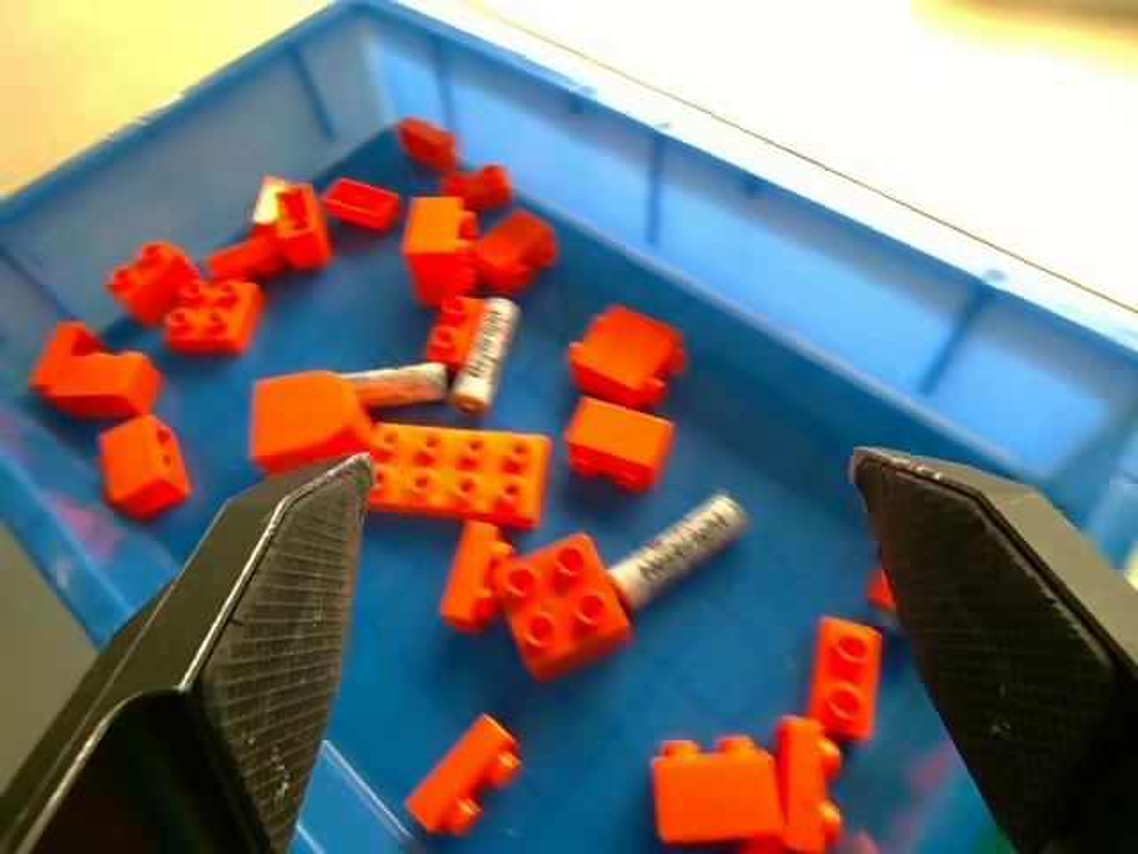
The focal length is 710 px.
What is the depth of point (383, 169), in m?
0.324
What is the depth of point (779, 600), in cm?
20.3
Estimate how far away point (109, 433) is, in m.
0.244
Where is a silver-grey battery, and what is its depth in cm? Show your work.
Location: (649, 570)
Opposite edges: (619, 592), (740, 507)
Span in pixels = √((740 - 619)² + (592 - 507)²) = 148 px
Actual span ≈ 4.4 cm
Distance from the camera = focal length × actual span / span in pixels = 710 × 4.4 / 148 = 21.1 cm
